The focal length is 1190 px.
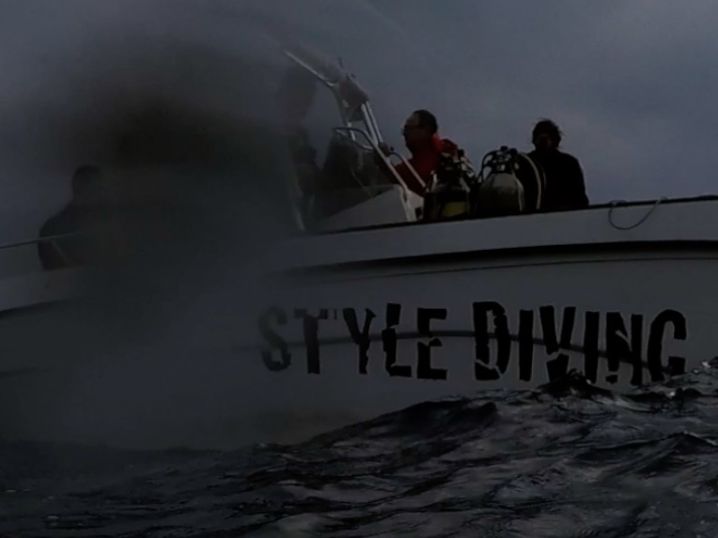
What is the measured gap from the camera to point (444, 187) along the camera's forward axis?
7.24m

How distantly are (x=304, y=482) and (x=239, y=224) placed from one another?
130 inches

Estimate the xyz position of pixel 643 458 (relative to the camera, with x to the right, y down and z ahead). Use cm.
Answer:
(96, 64, 393)

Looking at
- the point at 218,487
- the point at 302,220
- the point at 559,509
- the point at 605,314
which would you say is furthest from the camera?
the point at 302,220

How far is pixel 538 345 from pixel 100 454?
2.55 meters

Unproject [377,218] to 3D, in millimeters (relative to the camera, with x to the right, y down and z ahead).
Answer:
(123, -327, 7744)

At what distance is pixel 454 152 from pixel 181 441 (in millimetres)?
2727

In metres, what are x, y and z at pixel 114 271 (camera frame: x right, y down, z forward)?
(-1.51, 0.02, 7.47)

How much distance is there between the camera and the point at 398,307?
22.0 ft

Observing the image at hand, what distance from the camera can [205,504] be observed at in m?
3.86

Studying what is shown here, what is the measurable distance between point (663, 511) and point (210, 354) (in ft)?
14.8

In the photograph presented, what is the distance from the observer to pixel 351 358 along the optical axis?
6.85 m

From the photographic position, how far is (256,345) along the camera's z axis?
23.4ft

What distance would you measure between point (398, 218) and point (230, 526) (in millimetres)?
4559

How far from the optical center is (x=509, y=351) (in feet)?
21.2

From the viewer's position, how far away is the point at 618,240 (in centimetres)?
627

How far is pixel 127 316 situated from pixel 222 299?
2.13 feet

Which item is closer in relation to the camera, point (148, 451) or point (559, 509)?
point (559, 509)

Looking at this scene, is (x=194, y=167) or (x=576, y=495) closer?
(x=576, y=495)

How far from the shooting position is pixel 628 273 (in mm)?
6304

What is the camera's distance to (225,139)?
7.81m

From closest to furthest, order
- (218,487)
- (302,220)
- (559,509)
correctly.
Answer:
(559,509)
(218,487)
(302,220)

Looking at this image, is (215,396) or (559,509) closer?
(559,509)
